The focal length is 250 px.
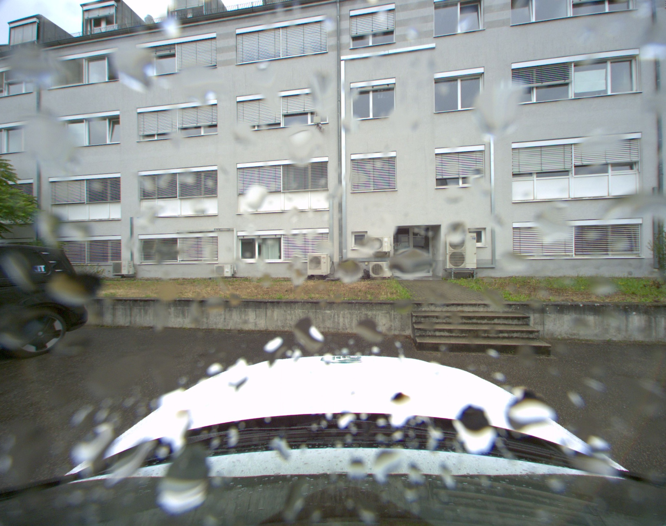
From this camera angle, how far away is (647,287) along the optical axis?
5819 mm

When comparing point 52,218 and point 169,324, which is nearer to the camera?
point 169,324

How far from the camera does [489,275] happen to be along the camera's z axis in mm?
9804

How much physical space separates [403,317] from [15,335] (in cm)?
650

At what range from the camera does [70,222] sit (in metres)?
12.8

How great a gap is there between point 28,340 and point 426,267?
13060 mm

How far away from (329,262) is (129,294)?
6469 mm

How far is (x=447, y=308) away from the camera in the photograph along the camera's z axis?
4.87 metres

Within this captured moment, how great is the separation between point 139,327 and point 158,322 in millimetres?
511

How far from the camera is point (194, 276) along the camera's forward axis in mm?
11723

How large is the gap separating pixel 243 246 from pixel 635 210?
16.2m

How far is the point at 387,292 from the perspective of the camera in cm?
599

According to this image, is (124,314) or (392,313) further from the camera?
(124,314)

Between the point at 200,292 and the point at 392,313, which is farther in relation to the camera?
the point at 200,292

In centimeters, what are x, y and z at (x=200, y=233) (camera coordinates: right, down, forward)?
(-650, -133, 1178)

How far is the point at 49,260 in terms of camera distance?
466 centimetres

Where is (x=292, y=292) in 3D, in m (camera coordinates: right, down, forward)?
(-1.17, 0.79, 6.39)

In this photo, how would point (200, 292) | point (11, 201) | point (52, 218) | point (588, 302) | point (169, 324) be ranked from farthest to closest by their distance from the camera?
point (52, 218)
point (11, 201)
point (200, 292)
point (169, 324)
point (588, 302)

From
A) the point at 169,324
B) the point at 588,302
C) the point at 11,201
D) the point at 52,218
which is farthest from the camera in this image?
the point at 52,218

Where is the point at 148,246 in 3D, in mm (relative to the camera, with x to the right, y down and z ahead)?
(-10357, -816, 13677)

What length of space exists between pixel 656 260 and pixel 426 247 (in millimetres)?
8069

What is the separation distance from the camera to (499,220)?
385 inches

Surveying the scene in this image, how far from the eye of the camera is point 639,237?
914cm
